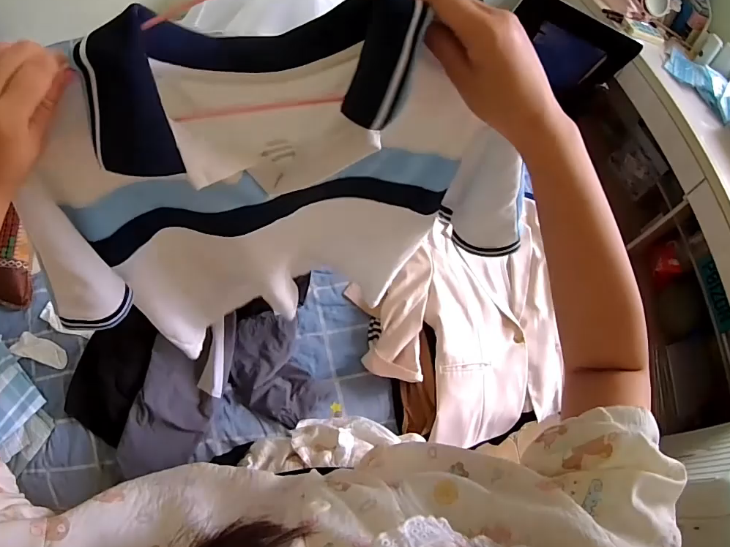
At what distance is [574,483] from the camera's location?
0.811 ft

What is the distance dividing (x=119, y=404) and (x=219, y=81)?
2.666 feet

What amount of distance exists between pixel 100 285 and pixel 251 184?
0.189m

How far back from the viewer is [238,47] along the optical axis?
0.303m

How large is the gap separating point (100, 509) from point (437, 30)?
0.402 m

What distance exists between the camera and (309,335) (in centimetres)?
102.5

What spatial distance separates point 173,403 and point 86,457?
0.259m

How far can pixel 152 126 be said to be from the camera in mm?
242

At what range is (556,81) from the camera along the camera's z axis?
1718 millimetres

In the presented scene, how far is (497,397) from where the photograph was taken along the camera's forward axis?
1.006 metres

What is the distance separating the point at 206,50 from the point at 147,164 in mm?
106

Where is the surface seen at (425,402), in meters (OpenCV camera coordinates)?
(0.144, 0.284, 0.974)

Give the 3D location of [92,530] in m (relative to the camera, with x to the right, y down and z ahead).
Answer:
(-0.169, 0.179, 0.226)

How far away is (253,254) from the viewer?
0.974 metres

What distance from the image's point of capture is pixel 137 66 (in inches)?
8.49

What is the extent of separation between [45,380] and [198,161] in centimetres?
91.3

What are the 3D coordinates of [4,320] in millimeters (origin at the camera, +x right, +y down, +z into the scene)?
(-916, 135, 888)

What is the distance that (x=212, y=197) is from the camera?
1.253 feet
